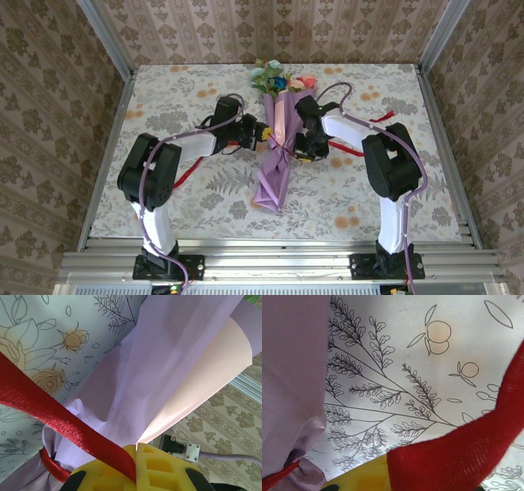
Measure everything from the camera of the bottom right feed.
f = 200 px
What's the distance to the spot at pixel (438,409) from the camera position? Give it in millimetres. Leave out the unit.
94
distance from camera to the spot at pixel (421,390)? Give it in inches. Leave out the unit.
3.6
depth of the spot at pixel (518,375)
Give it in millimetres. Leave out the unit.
74
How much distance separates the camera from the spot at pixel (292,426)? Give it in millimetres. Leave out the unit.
82
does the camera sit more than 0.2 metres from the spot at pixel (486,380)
no
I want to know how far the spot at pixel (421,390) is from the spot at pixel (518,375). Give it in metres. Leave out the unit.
0.039
